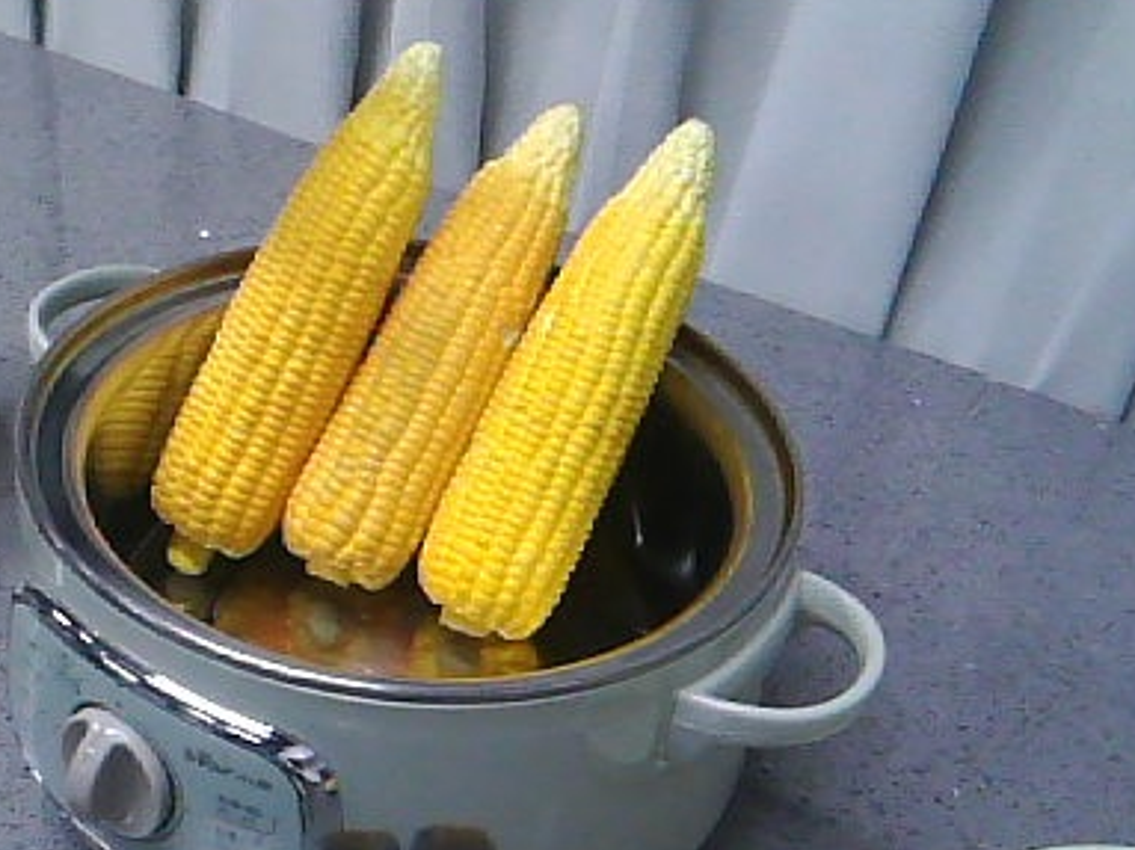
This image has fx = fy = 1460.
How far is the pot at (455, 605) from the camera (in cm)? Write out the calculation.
Physical size ≈ 24.0 cm
Edge pixels: (21, 589), (874, 622)
Apparent size = √((874 − 21)² + (622 − 589)²) = 854 px
Distance from the camera = focal length × physical size / apparent size = 1460 × 24.0 / 854 = 41.0 cm
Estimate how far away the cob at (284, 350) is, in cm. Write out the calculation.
Physical size ≈ 19.5 cm
Edge pixels: (176, 567), (436, 47)
Apparent size = √((436 − 176)² + (567 − 47)²) = 581 px
Distance from the camera = focal length × physical size / apparent size = 1460 × 19.5 / 581 = 49.0 cm
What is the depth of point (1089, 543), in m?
0.66
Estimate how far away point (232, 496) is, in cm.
49.2
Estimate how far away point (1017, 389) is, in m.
0.75
